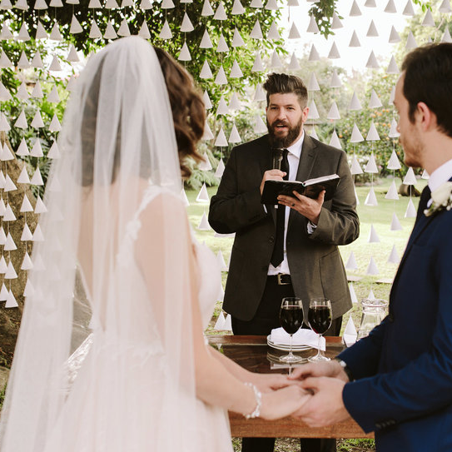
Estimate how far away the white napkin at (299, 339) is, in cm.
256.4
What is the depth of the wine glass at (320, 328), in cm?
229.7
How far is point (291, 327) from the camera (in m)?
2.291
